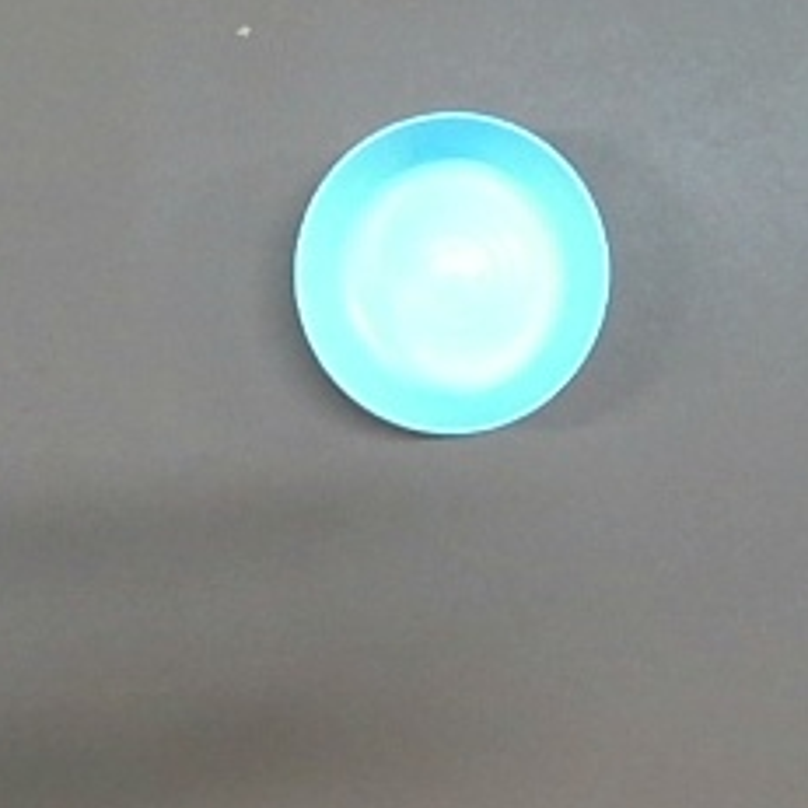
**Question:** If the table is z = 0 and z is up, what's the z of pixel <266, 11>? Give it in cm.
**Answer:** approx. 0.0 cm

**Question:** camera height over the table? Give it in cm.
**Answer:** approx. 56.7 cm

